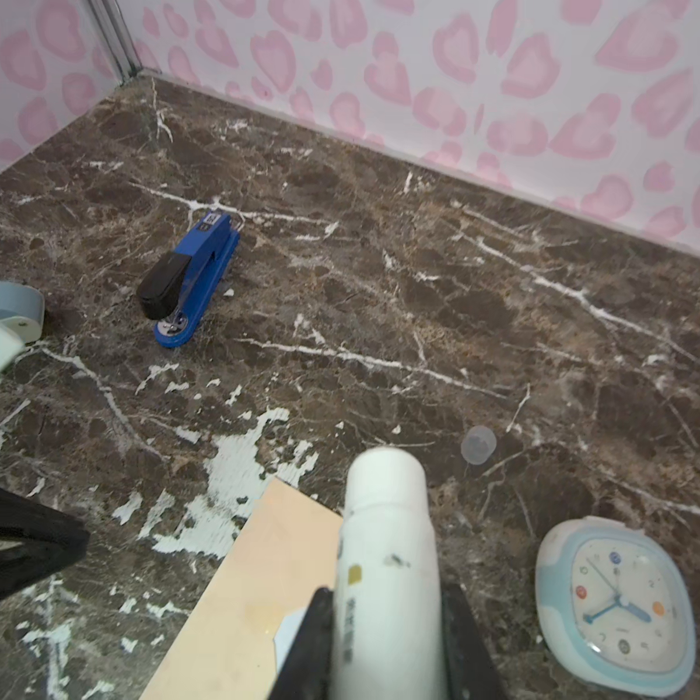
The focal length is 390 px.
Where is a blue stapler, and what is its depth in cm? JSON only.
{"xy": [191, 281], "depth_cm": 39.1}
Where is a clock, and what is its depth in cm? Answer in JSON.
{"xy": [616, 602], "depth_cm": 27.4}
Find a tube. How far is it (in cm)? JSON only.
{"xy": [386, 532], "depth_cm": 9.0}
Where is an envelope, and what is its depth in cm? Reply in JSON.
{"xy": [249, 593], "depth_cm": 29.3}
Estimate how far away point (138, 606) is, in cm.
28.8
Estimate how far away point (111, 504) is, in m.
0.32
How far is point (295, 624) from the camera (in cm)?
28.4
